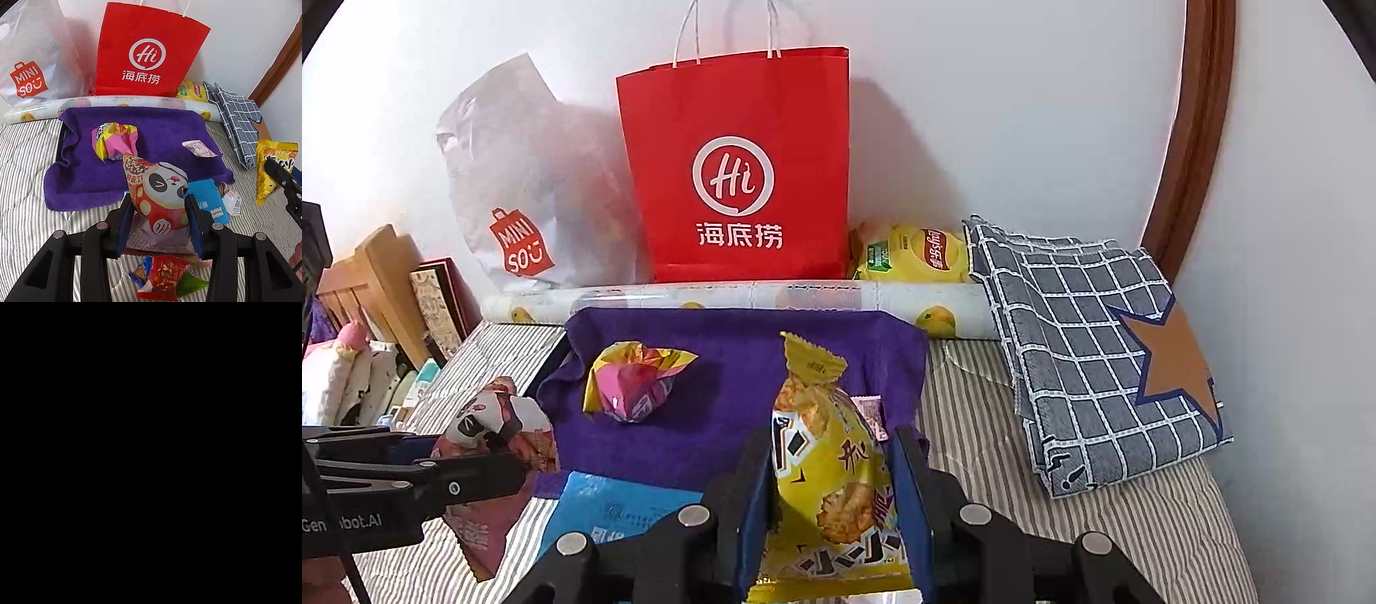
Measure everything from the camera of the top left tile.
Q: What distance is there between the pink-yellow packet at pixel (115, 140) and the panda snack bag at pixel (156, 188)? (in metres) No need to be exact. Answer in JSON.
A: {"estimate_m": 0.15}
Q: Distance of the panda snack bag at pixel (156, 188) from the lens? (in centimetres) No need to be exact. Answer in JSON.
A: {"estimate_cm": 10}
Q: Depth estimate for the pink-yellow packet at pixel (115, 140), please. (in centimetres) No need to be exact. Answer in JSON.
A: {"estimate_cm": 24}
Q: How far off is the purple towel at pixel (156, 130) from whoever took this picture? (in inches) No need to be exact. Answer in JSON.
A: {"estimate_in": 14}
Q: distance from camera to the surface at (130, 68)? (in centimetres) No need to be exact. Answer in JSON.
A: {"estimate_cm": 32}
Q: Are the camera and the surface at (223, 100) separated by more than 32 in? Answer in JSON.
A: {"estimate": false}
